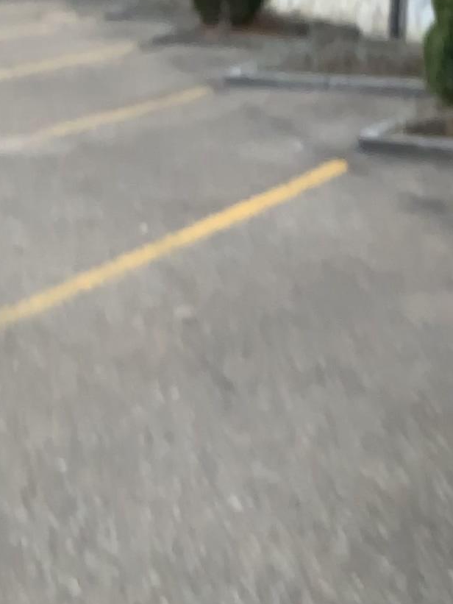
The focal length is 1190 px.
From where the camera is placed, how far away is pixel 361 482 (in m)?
3.25

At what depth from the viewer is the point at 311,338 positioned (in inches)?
170

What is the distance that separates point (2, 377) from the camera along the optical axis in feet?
13.1

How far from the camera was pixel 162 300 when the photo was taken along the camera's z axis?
474 cm

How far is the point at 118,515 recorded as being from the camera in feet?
10.1
